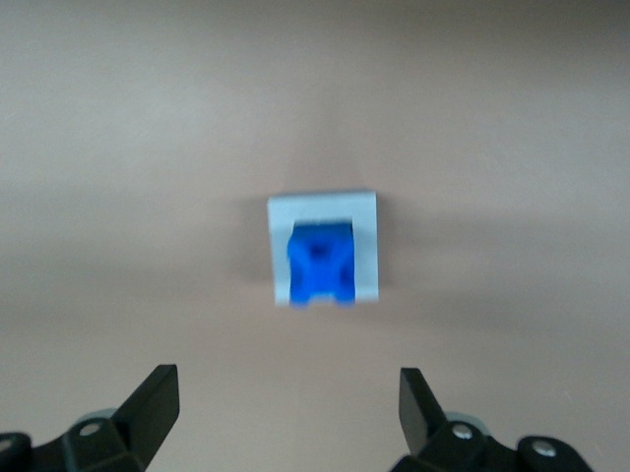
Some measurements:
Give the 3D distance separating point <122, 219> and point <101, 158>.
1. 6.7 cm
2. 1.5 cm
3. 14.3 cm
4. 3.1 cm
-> 1. 6.7 cm
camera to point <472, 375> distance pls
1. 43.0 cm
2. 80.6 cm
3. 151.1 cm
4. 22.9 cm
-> 1. 43.0 cm
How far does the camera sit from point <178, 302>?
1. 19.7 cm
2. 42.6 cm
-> 2. 42.6 cm
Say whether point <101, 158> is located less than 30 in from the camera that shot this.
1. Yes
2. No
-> 1. Yes
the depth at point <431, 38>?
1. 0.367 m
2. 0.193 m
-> 1. 0.367 m
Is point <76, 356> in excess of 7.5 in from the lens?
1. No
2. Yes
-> 2. Yes
